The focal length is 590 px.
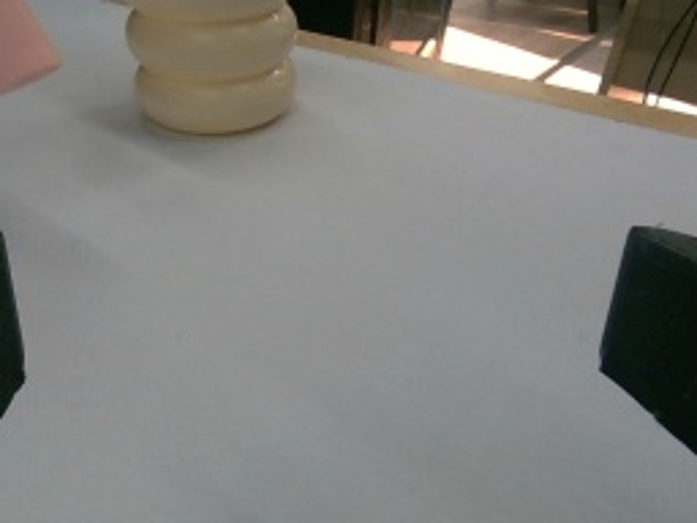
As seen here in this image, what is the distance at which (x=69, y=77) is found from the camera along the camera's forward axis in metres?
0.42

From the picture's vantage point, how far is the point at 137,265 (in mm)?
243

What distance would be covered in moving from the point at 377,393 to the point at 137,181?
0.594 ft

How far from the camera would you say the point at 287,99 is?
36.3cm

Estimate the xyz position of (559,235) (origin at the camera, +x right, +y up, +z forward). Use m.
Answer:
(0.095, 0.012, 0.284)

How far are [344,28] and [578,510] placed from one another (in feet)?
5.21

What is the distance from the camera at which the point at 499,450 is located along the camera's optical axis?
184 mm

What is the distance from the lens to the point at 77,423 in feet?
0.58

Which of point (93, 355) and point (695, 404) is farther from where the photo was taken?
point (93, 355)

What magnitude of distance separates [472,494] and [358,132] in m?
0.24

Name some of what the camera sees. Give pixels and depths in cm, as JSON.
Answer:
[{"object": "cup", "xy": [213, 31], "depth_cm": 31.2}]

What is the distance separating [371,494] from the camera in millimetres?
168

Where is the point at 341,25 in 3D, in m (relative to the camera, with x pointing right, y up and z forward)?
(-0.022, 0.627, 1.584)

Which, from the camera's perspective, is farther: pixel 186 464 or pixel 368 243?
pixel 368 243

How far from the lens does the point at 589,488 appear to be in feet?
0.58

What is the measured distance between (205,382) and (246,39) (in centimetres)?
20.5

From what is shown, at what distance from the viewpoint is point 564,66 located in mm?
2756

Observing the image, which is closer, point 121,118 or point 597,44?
point 121,118
